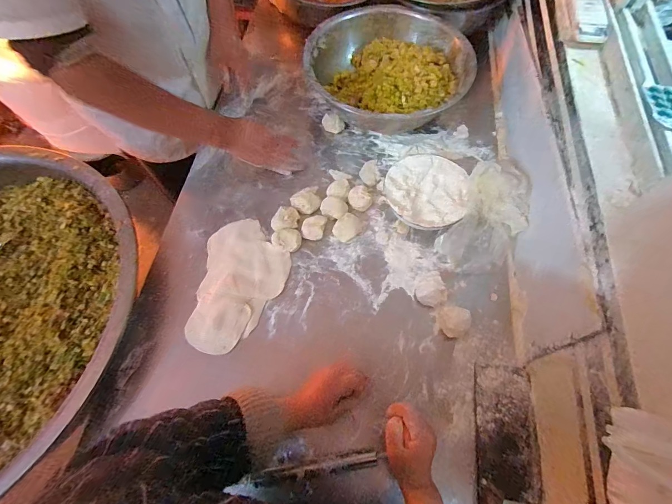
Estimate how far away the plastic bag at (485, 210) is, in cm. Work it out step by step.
Endpoints: (513, 165), (458, 272)
Physical size ≈ 23.0 cm
Size in the image = √((513 − 458)² + (272 − 165)²) = 120 px
Focal length ≈ 340 px
Distance from the camera = focal length × physical size / size in the image = 340 × 23.0 / 120 = 65.2 cm
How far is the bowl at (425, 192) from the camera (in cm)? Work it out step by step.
Endpoints: (382, 192), (468, 192)
Physical size ≈ 17.6 cm
Size in the image = 468 − 382 = 86 px
Distance from the camera = focal length × physical size / size in the image = 340 × 17.6 / 86 = 69.6 cm
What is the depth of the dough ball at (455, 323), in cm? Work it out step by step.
Endpoints: (436, 321), (471, 321)
Physical size ≈ 6.4 cm
Size in the image = 471 − 436 = 35 px
Distance from the camera = focal length × physical size / size in the image = 340 × 6.4 / 35 = 62.2 cm
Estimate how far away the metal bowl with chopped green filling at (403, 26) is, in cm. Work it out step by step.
Endpoints: (302, 68), (477, 68)
Physical size ≈ 42.1 cm
Size in the image = 477 − 302 = 175 px
Distance from the camera = focal length × physical size / size in the image = 340 × 42.1 / 175 = 81.8 cm
